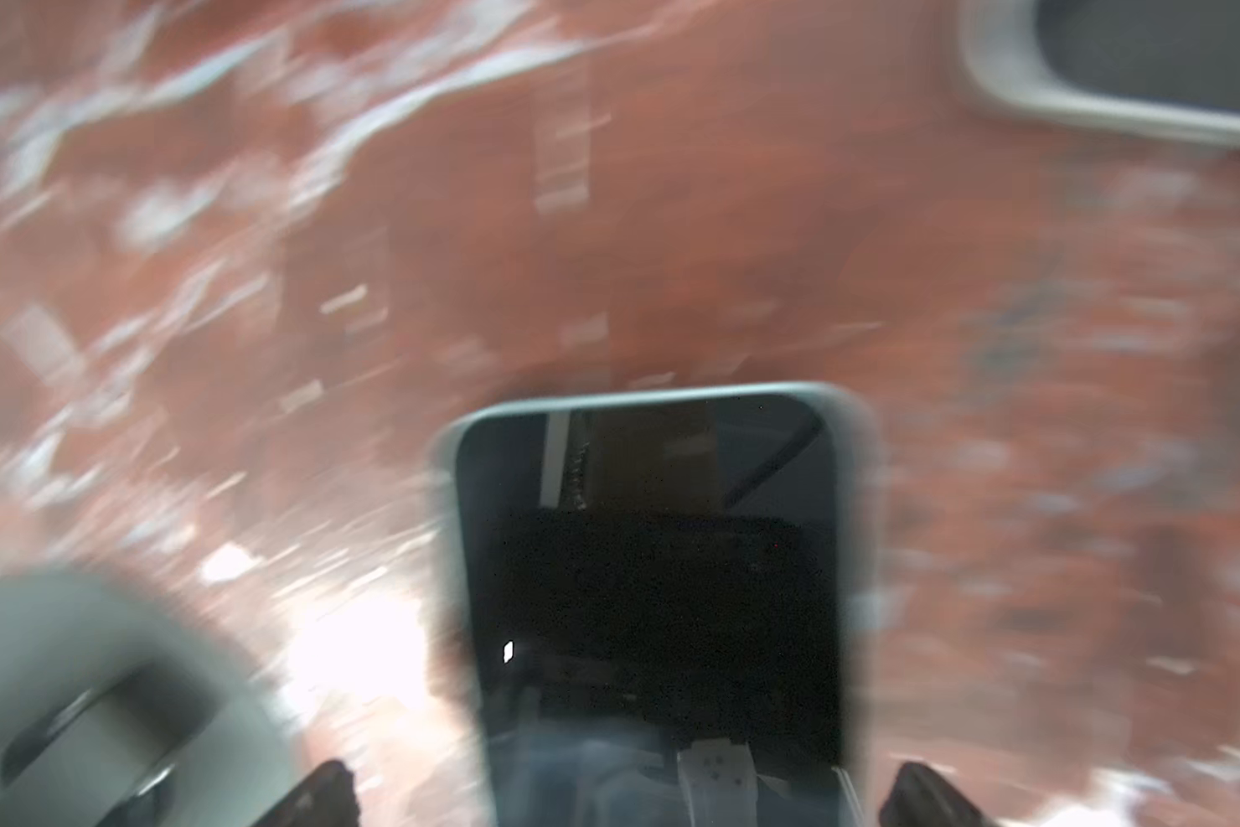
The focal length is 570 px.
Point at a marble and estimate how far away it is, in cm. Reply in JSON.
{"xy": [242, 214], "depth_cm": 9.9}
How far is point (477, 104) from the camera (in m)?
0.094
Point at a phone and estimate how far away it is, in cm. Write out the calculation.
Position in the image: (656, 556)
Opposite edges: (475, 689), (847, 671)
Size in pixels = sqrt((847 - 475)**2 + (689 - 671)**2) = 372 px
Physical size ~ 7.3 cm
Depth = focal length * physical size / size in pixels = 570 * 7.3 / 372 = 11.2 cm
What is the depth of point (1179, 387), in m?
0.096
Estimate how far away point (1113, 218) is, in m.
0.092
